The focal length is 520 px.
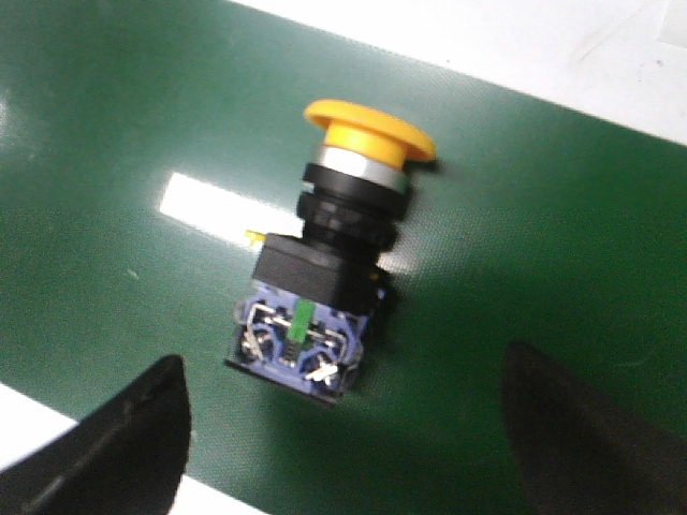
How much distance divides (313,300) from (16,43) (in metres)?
0.135

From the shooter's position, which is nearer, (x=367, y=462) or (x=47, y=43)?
(x=367, y=462)

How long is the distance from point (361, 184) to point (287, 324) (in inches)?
1.51

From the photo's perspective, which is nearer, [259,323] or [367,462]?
[259,323]

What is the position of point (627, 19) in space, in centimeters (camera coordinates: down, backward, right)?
(-6.5, -15.3, 8.1)

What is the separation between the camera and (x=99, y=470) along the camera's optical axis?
77 mm

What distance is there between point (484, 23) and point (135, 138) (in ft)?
0.366

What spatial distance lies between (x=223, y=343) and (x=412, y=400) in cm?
5.8

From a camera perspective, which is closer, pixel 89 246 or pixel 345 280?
pixel 345 280

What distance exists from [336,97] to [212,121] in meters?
0.039

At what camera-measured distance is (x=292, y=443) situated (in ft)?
0.499

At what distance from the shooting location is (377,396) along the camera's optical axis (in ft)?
0.492

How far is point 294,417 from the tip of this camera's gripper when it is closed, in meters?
0.043

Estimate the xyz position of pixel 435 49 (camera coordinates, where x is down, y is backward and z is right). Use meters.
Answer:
(-0.058, -0.157, 0.026)

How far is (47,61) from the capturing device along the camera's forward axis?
0.169m

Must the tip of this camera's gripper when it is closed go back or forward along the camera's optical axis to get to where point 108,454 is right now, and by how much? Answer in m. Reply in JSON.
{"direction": "back", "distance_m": 0.037}

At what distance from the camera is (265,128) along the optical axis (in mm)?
158

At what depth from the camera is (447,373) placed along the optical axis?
148 millimetres

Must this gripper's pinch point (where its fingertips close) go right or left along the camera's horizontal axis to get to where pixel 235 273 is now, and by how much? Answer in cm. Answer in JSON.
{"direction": "left", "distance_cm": 3.4}

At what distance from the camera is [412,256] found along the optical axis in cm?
15.1

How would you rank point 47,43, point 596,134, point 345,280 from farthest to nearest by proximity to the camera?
point 47,43, point 596,134, point 345,280

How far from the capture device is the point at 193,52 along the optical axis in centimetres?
16.3

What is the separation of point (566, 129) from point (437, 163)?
36 millimetres

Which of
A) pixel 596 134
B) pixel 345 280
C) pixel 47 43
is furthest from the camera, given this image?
pixel 47 43

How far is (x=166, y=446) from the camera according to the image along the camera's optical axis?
101 mm

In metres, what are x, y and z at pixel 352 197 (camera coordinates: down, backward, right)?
(-0.012, -0.129, 0.001)

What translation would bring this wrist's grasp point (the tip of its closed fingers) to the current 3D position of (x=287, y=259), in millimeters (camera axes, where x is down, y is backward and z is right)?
(-29, -7, -15)
